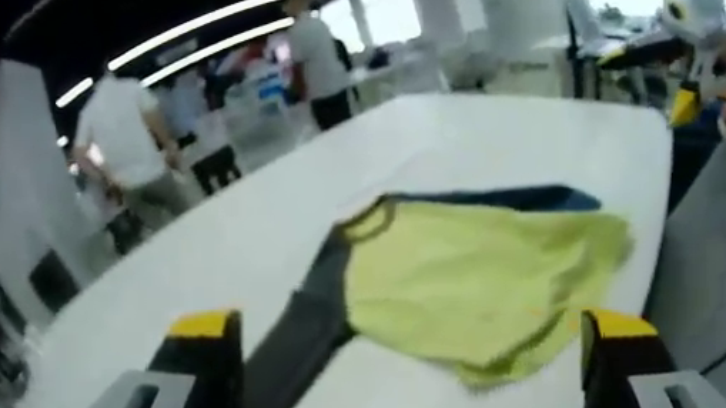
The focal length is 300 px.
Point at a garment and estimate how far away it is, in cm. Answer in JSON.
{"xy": [330, 110], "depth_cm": 217.0}
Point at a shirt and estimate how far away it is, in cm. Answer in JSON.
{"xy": [314, 49], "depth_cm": 191.4}
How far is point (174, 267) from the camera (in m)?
0.58
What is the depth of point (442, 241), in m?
0.45
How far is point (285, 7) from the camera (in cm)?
185.7
